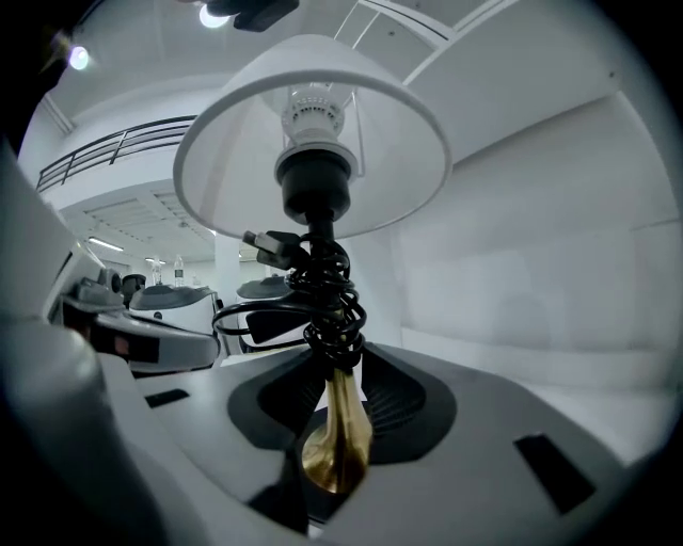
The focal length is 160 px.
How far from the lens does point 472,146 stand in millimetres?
229

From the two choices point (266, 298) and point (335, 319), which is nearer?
point (335, 319)

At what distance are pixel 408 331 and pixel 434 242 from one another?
0.280 metres

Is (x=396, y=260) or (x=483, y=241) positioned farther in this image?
(x=396, y=260)

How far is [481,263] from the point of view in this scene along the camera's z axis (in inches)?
11.40

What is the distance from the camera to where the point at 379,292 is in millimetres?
454

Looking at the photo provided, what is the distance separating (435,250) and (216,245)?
73.56 inches

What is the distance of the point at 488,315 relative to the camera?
0.276 m

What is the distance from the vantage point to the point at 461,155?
0.260m

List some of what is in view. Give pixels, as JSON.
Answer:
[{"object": "brass stem", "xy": [338, 442]}, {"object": "bundled black cord", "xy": [326, 304]}, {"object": "white shade", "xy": [320, 62]}]

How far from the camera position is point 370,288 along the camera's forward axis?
0.441 m

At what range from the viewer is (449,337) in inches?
14.11

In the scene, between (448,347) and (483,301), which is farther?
(448,347)

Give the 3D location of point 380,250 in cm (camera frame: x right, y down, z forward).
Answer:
(11.0, -5.8, 46.9)

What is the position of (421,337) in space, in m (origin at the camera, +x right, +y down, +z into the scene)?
(0.227, 0.200, 0.427)

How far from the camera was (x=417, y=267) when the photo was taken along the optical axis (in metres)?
0.451

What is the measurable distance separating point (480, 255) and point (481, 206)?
108 mm

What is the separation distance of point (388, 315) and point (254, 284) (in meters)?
0.873
